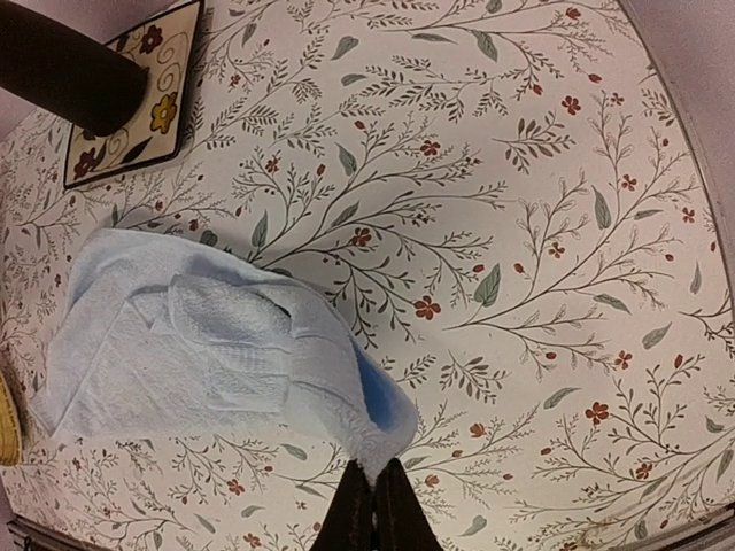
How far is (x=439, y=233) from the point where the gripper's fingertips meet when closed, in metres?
0.224

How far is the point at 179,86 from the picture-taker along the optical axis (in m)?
0.345

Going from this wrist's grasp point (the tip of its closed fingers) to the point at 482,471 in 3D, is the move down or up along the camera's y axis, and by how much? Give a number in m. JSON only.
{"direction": "down", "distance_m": 0.105}

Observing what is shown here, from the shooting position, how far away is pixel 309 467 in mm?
308

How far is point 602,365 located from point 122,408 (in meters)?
0.471

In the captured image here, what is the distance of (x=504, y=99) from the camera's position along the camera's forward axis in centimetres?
28.8

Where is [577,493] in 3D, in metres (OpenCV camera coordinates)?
(0.170, 0.181, 0.255)

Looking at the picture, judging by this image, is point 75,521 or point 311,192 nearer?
point 311,192

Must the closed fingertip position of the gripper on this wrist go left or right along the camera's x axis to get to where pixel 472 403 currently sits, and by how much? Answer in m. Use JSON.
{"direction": "right", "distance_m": 0.078}

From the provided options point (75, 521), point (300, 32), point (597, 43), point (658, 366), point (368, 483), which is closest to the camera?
point (368, 483)

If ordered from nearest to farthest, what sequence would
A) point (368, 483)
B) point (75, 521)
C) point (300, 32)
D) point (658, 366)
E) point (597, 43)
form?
1. point (368, 483)
2. point (658, 366)
3. point (597, 43)
4. point (300, 32)
5. point (75, 521)

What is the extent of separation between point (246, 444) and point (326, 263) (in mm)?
182

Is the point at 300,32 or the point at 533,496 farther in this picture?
the point at 300,32

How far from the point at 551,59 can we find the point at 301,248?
27.4 centimetres

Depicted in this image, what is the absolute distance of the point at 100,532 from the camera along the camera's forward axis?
0.371m

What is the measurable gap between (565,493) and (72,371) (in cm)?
53.6

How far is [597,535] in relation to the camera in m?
0.246

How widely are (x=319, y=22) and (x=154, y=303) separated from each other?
0.323 meters

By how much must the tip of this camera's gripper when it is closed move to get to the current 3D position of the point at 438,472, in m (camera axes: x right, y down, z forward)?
(0.054, 0.108, 0.190)

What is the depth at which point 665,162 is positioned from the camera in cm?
25.3

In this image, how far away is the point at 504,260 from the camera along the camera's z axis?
28.3cm

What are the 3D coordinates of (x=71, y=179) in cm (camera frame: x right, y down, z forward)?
(-37.1, -11.6, 38.1)

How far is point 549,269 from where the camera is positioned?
0.899 feet

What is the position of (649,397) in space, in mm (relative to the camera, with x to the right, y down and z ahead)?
(224, 100, 247)

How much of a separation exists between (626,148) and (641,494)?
29.2 centimetres

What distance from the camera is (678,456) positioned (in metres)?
0.235
